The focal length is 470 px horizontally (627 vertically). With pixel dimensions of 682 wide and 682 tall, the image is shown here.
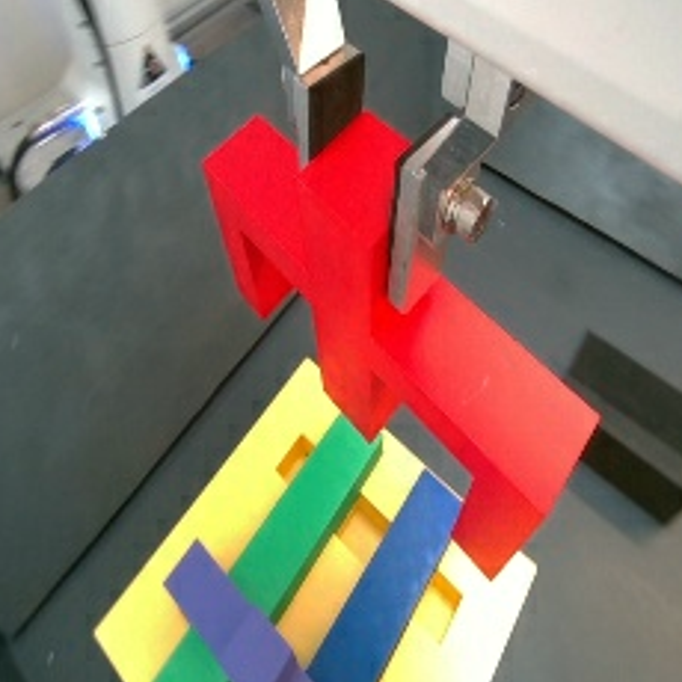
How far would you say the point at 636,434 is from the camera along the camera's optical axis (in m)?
0.45

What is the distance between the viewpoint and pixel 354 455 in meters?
0.36

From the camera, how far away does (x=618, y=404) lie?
45.7 centimetres

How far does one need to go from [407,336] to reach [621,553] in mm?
356

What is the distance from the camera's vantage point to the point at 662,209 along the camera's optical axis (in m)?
0.54

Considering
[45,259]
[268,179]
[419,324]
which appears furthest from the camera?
[45,259]

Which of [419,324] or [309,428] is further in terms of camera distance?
[309,428]

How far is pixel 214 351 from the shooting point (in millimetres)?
470

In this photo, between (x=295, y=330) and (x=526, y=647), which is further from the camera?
(x=295, y=330)

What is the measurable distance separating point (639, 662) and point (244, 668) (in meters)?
0.31

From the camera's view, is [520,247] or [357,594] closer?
[357,594]

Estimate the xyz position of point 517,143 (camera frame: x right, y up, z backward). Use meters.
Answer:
(0.232, 0.194, -0.606)

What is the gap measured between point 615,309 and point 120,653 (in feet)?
1.77

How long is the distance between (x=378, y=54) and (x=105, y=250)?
1.264 ft

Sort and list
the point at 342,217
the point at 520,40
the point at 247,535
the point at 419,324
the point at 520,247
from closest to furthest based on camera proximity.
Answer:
1. the point at 520,40
2. the point at 342,217
3. the point at 419,324
4. the point at 247,535
5. the point at 520,247

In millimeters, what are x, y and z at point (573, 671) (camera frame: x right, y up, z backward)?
(181, -194, -362)

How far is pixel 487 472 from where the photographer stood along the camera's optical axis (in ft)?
0.48

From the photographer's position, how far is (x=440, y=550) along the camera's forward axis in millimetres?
325

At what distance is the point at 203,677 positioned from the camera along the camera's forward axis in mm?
292

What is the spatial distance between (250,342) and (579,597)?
0.35m

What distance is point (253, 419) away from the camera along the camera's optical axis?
1.526ft

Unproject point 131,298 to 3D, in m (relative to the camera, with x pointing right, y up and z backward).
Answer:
(-0.192, 0.030, -0.424)

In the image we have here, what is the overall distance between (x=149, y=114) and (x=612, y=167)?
524 millimetres
